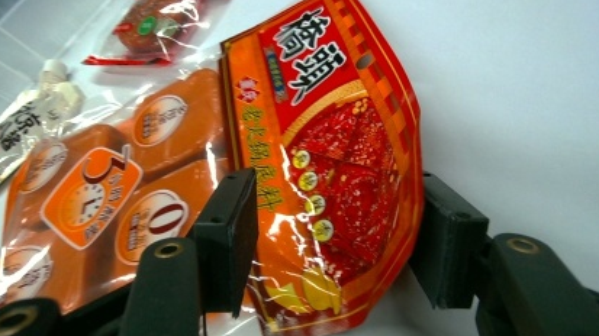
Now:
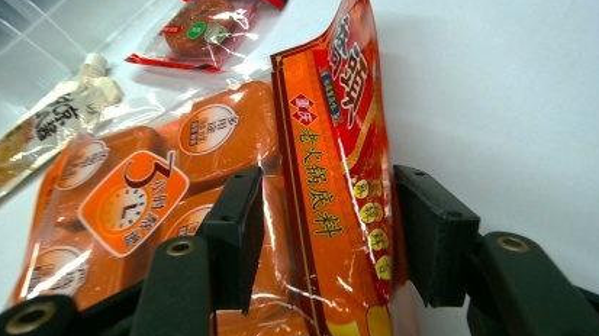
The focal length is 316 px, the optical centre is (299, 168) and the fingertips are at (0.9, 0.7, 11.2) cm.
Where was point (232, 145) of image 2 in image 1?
[182, 133]
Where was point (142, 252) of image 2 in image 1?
[102, 244]
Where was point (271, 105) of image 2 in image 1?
[218, 90]
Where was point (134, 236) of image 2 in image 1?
[93, 229]
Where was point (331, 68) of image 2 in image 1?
[279, 49]
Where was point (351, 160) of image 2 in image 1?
[292, 133]
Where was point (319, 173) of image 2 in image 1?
[262, 149]
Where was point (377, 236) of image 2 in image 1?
[315, 202]
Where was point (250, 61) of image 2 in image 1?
[201, 51]
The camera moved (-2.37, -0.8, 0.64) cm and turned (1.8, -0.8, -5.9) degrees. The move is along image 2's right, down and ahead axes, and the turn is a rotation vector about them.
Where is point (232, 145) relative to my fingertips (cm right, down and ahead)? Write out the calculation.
Same point in image 1: (182, 133)
Lens distortion: small
Without the rotation = (182, 133) rotated by (-1.8, 0.8, 5.9) degrees = (191, 132)
Shift in x = 191 - 232 = -41 px
Pixels from centre = 191 - 299 = -108 px
Depth = (focal length * move right - pixels from centre * move ahead) / shift = (316 * (-2.37) - (-108) * 0.64) / (-41) = (-748.92 - (-69.12)) / (-41) = -679.8 / (-41) = 16.6 cm
Right of the camera = (x - centre x) * depth / focal length = (232 - 299) * 16.6 / 316 = -3.5 cm
Down from the camera = (y - centre y) * depth / focal length = (145 - 168) * 16.6 / 316 = -1.2 cm
From the fingertips = (right, down, depth) - fingertips = (-3.5, -1.2, 16.6) - (0.9, 0.7, 11.2) = (-4.4, -1.9, 5.4) cm
Between the fingers? no
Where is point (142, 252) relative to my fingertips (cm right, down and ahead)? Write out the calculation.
Same point in image 1: (102, 244)
Lens distortion: small
Without the rotation = (102, 244) rotated by (-1.8, 0.8, 5.9) degrees = (99, 233)
Shift in x = 99 - 142 = -43 px
Pixels from centre = 99 - 299 = -200 px
Depth = (focal length * move right - pixels from centre * move ahead) / shift = (316 * (-2.37) - (-200) * 0.64) / (-43) = (-748.92 - (-128)) / (-43) = -620.92 / (-43) = 14.4 cm
Right of the camera = (x - centre x) * depth / focal length = (142 - 299) * 14.4 / 316 = -7.2 cm
Down from the camera = (y - centre y) * depth / focal length = (252 - 168) * 14.4 / 316 = 3.8 cm
From the fingertips = (right, down, depth) - fingertips = (-7.2, 3.8, 14.4) - (0.9, 0.7, 11.2) = (-8.1, 3.1, 3.2) cm
Between the fingers? no
